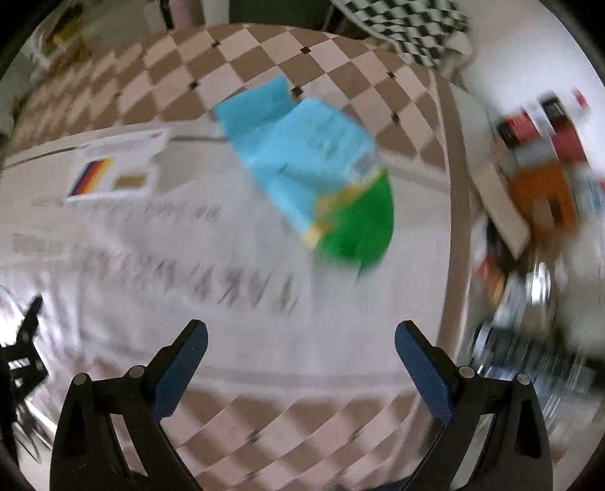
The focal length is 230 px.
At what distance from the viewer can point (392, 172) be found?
261 mm

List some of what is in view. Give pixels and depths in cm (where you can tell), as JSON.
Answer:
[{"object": "black-and-white checked cloth", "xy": [408, 22]}, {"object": "checkered tablecloth", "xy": [264, 64], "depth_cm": 22.7}]

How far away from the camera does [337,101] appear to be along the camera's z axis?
244mm

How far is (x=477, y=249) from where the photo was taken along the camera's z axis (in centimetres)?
29.5

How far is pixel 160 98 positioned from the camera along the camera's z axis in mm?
202

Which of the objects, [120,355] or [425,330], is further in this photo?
[425,330]

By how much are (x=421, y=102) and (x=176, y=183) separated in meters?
0.37

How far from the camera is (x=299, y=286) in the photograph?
9.22 inches

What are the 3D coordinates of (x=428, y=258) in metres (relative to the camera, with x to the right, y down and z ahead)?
(0.155, 0.006, 0.267)

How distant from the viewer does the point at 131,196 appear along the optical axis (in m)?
0.20

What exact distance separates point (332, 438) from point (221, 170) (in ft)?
1.17

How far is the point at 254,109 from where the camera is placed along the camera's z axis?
0.722ft

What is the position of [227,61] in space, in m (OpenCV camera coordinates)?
(-0.101, -0.252, 0.218)

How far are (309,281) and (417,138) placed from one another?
248mm

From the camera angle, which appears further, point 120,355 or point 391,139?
point 391,139

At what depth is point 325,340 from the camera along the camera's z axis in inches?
9.37

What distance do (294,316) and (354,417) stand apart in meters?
0.17
